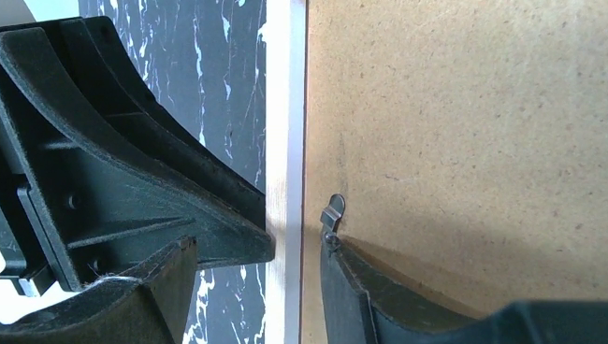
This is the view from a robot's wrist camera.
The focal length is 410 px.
(1) Estimate the distance from the camera to the spot at pixel x=67, y=199. Report lengths in centimetres.
Solution: About 14.7 centimeters.
(2) The spot at pixel x=505, y=130 or the spot at pixel x=200, y=158, farther from camera?
Solution: The spot at pixel x=200, y=158, it's more distant.
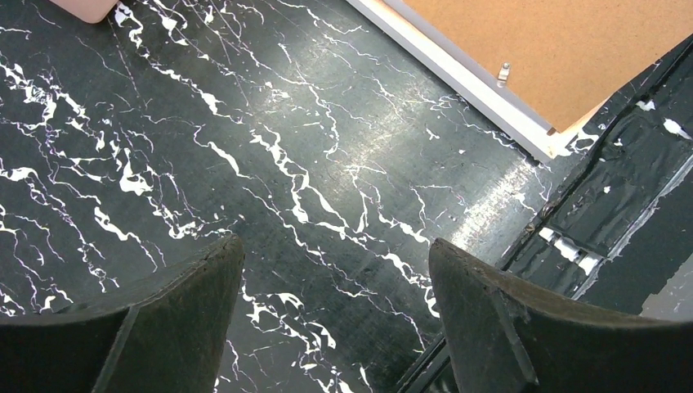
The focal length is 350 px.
(3) Estimate the distance from the camera to the spot at pixel x=462, y=144. Report lengths in centimetres.
Solution: About 36.4 centimeters.
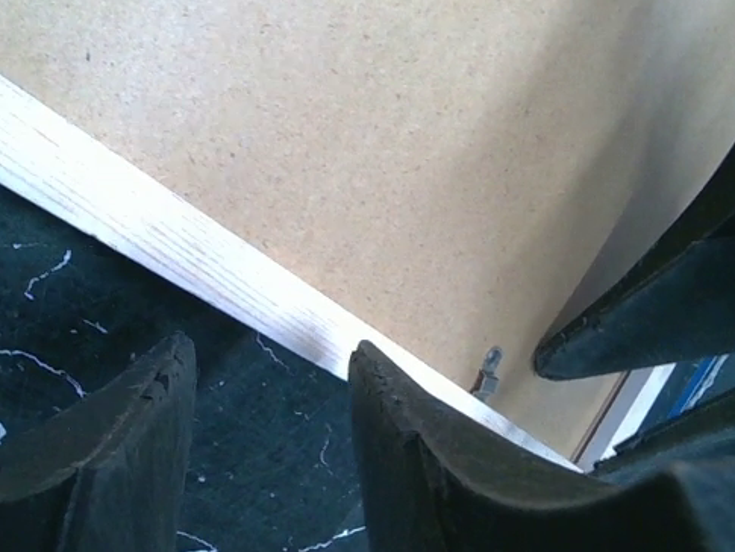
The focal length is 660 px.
(4) Estimate the distance from the camera to the spot at pixel x=226, y=320. Report lengths in centimetres.
Solution: About 16.2 centimeters.
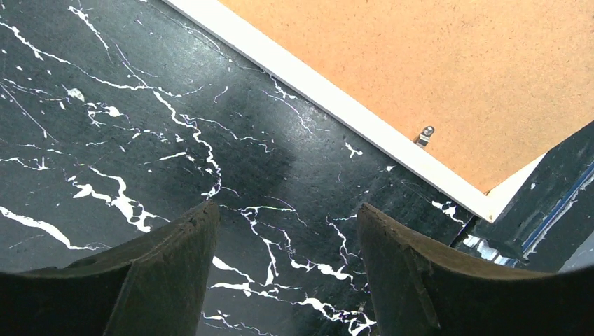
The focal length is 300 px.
(5) Estimate the distance from the camera to the spot at pixel x=131, y=134. Report lengths in centimetres.
Solution: About 19.4 centimeters.
